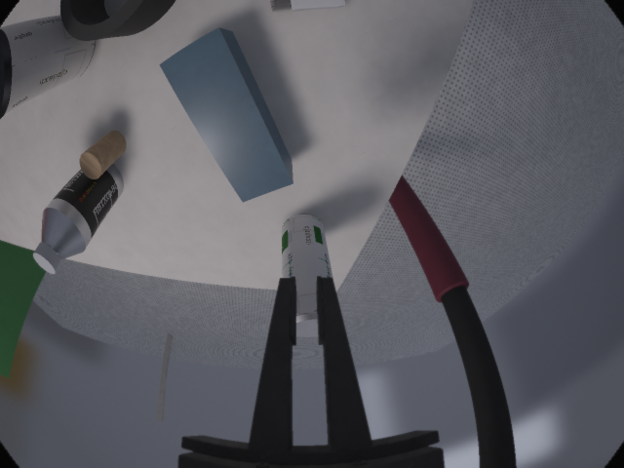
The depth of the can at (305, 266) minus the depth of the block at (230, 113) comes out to 7.3 centimetres.
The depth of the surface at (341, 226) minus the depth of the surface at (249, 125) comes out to 14.5 centimetres.
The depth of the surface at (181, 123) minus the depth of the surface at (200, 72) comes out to 6.1 centimetres.
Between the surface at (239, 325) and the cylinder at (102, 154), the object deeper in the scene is the surface at (239, 325).
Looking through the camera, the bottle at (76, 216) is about 13.6 centimetres away.
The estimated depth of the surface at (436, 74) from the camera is 16.6 centimetres.
